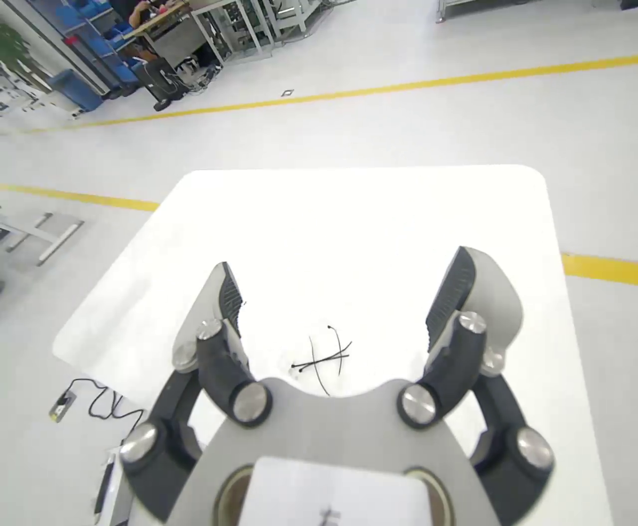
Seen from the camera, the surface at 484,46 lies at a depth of 184.5 centimetres.
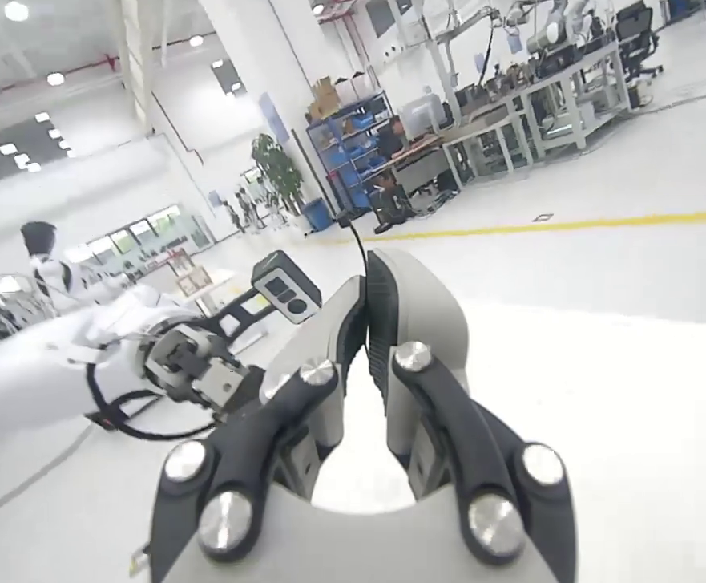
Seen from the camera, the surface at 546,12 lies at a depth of 331.8 centimetres.
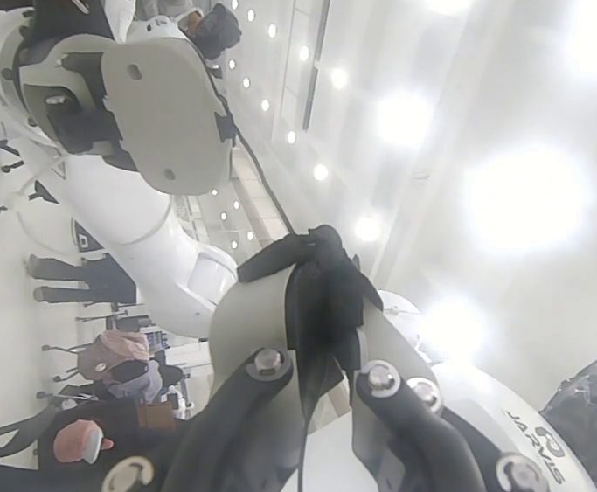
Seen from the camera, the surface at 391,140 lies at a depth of 510.9 centimetres.
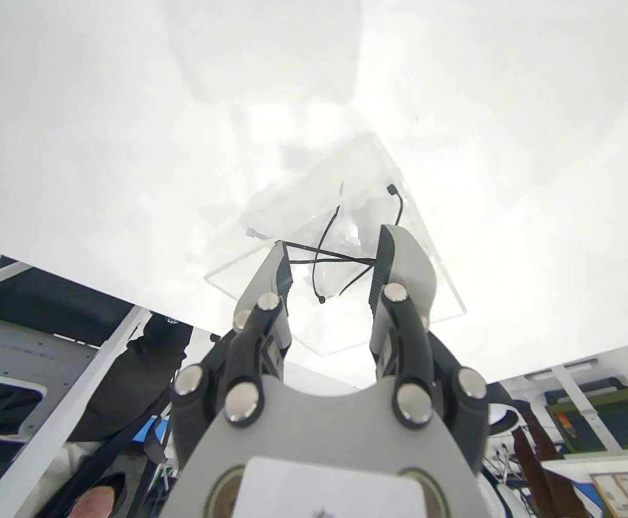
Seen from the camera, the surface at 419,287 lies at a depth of 8.5 centimetres.
